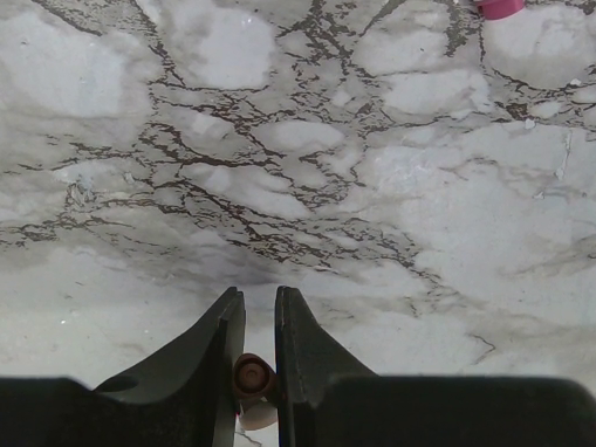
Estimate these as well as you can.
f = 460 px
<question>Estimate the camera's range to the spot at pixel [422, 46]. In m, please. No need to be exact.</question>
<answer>0.13m.</answer>
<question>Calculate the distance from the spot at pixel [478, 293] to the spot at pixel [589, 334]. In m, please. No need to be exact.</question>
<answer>0.06m.</answer>
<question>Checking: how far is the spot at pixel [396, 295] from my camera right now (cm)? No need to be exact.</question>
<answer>17cm.</answer>
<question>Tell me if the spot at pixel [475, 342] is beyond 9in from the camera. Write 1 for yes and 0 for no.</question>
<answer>0</answer>
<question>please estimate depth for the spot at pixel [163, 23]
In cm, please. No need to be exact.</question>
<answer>12cm.</answer>
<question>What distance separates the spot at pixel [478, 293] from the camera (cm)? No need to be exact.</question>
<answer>18cm.</answer>
